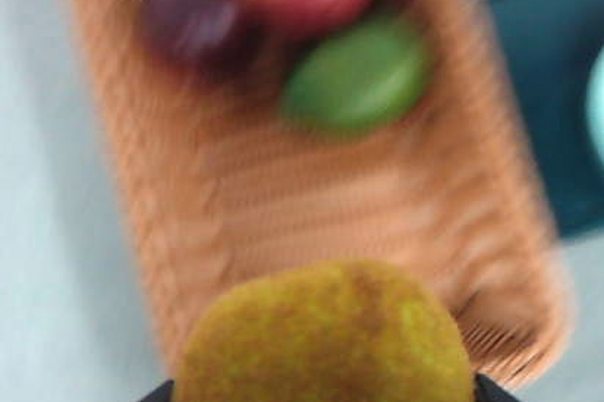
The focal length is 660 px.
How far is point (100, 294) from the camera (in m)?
0.394
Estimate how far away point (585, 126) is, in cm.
38.4
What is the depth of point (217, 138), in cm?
38.6
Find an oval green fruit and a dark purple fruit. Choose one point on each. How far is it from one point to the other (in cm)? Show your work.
Oval green fruit: at (361, 81), depth ≈ 33.3 cm
Dark purple fruit: at (197, 24), depth ≈ 33.4 cm
Gap in the image plane ≈ 8.7 cm
Depth gap = 33.4 − 33.3 = 0.1 cm
Distance = √(gap in the image plane² + depth gap²) = √(8.7² + 0.1²) = 8.7 cm
